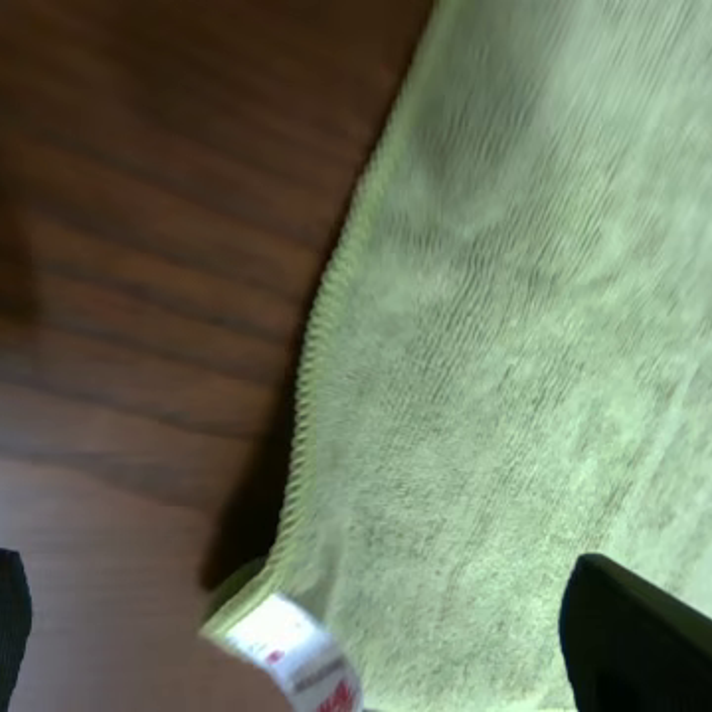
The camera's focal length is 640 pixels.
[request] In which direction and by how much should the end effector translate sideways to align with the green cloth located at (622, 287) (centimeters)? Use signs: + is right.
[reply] 9.8
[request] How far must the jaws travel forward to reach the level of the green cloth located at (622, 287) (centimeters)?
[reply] 10.6
